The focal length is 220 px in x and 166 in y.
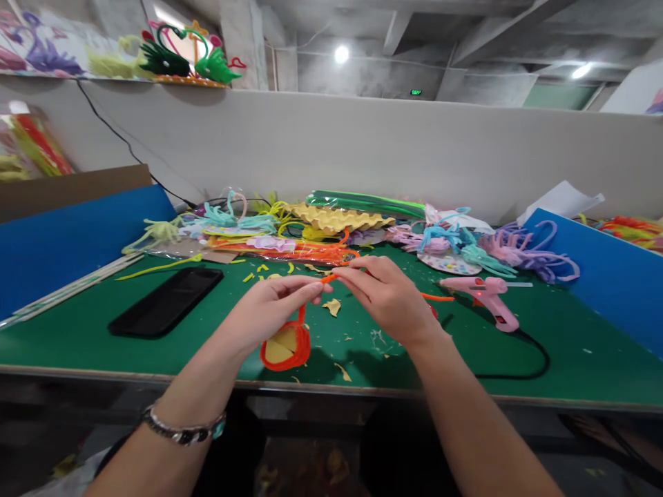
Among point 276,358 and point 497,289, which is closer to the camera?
point 276,358

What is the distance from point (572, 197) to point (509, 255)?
218 mm

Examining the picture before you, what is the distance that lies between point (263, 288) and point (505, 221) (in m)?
0.872

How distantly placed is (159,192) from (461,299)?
0.742 m

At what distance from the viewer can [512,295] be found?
1.374ft

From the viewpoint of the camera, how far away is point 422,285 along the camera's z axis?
0.430 metres

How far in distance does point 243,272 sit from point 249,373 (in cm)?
24.0

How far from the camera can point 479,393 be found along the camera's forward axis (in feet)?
0.625

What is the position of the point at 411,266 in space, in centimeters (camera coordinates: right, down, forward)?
(18.0, 5.5, 48.6)

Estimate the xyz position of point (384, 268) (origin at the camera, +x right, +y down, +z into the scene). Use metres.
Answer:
(0.047, 0.023, 0.194)

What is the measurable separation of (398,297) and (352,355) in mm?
170

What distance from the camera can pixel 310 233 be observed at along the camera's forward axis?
0.550 m

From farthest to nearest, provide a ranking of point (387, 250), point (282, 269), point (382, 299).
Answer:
point (387, 250) → point (282, 269) → point (382, 299)

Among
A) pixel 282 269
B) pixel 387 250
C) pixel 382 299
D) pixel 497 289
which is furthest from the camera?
pixel 387 250

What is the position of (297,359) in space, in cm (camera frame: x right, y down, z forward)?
(-3.4, 15.1, 22.6)

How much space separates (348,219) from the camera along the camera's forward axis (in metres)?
0.530

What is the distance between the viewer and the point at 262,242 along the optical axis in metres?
0.488

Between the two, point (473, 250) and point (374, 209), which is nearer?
point (473, 250)

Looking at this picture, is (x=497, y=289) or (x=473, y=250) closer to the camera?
(x=497, y=289)

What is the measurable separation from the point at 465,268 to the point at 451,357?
35.1 centimetres

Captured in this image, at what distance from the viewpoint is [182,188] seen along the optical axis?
67.9cm

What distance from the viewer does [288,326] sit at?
0.239 m

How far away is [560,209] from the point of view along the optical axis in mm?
489
